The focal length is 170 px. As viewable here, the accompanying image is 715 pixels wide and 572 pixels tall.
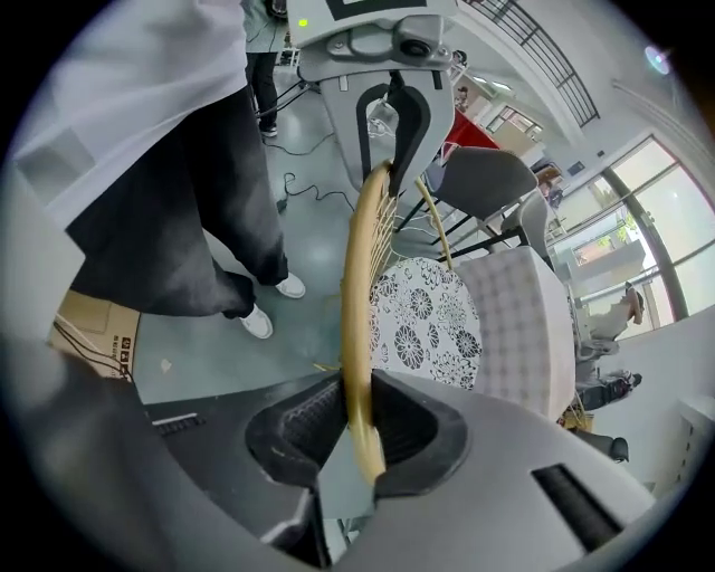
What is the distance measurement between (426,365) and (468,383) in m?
0.158

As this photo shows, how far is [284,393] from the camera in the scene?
66 mm

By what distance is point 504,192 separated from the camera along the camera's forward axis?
0.574 metres

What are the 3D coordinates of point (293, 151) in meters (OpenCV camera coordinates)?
(-0.543, -1.080, 1.067)

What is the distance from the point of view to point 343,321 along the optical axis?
0.103 metres

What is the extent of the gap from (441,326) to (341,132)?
486 millimetres

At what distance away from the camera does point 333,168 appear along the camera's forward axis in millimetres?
1132

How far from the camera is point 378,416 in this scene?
9.3 cm

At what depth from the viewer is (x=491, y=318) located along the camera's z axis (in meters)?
0.546

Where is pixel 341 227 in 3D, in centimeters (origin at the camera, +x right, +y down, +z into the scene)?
(-12.4, -36.5, 99.0)

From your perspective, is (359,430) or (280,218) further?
(280,218)

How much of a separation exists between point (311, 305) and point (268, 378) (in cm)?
38.8

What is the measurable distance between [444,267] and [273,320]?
2.393ft

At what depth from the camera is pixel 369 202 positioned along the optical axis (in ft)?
0.373

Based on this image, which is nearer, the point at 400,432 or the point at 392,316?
the point at 400,432

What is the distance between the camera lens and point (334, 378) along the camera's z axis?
0.312 feet

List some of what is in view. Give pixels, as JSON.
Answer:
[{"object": "cardboard box", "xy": [96, 323]}]

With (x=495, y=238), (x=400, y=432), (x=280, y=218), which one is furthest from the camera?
(x=280, y=218)
